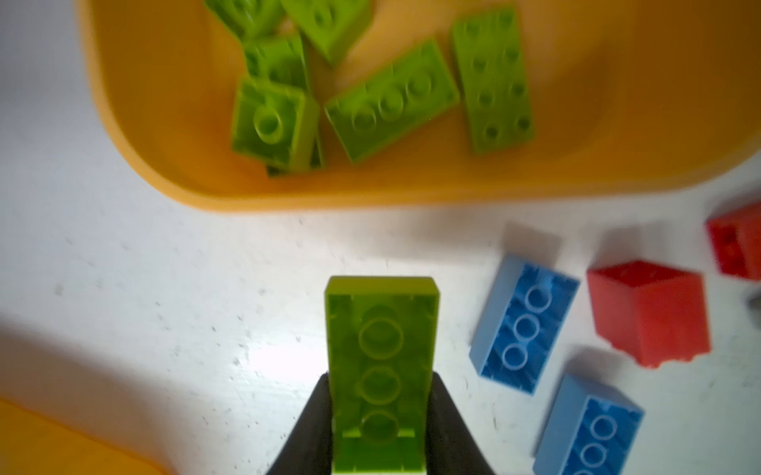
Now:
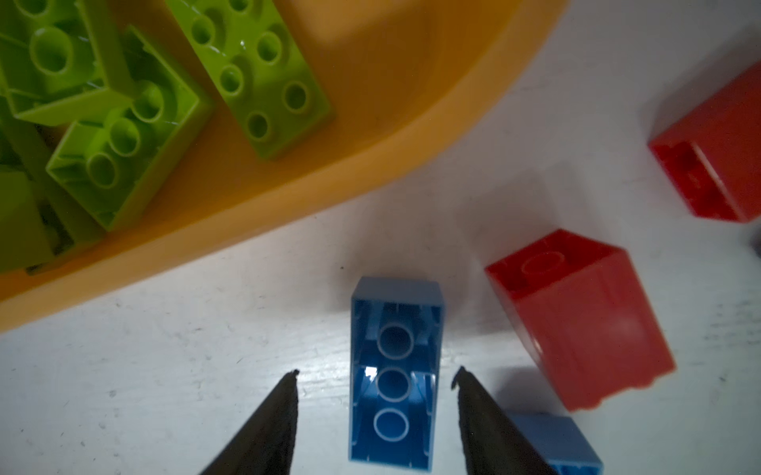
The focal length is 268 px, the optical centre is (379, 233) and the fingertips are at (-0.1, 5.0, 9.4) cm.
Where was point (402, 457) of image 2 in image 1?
[516, 381]
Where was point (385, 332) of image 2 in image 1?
[532, 291]
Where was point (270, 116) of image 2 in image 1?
[501, 129]
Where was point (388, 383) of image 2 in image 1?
[522, 326]
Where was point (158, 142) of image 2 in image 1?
[414, 116]
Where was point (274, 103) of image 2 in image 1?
[508, 122]
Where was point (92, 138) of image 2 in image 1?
[359, 94]
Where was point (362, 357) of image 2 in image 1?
[512, 303]
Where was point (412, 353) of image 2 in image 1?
[545, 310]
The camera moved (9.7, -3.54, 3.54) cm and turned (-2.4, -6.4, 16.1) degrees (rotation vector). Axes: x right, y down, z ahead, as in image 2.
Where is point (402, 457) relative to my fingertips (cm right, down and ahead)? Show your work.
Match in image 1: (516, 381)
Lens distortion: small
With the camera's turn undone = (516, 381) rotated by (2.4, 6.4, -16.1) degrees = (590, 327)
Disparity in x = 590 - 402 = 188 px
Pixels from centre = 590 - 379 = 211 px
Depth = (focal length · move right - pixels from centre · move ahead) / disparity = (268 · 9.7 - 211 · 3.54) / 188 = (2599.6 - 746.94) / 188 = 1852.66 / 188 = 9.9 cm
Right of the camera ≈ 0.8 cm
Down from the camera ≈ 7.7 cm
Offset = (right, down, depth) - fingertips = (0.8, 7.7, 9.9) - (-0.1, 5.0, 9.4) = (0.9, 2.7, 0.5) cm
Would closing now pinch that exact spot? no
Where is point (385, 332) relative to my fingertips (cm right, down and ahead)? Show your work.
Match in image 1: (532, 291)
Lens distortion: small
With the camera's turn undone = (532, 291) rotated by (2.4, 6.4, -16.1) degrees = (583, 231)
Disparity in x = 583 - 385 = 198 px
Pixels from centre = 583 - 379 = 204 px
Depth = (focal length · move right - pixels from centre · move ahead) / disparity = (268 · 9.7 - 204 · 3.54) / 198 = (2599.6 - 722.16) / 198 = 1877.44 / 198 = 9.5 cm
Right of the camera ≈ 0.2 cm
Down from the camera ≈ 3.3 cm
Offset = (right, down, depth) - fingertips = (0.2, 3.3, 9.5) - (-0.1, 5.0, 9.4) = (0.3, -1.7, 0.1) cm
Would closing now pinch that exact spot? maybe
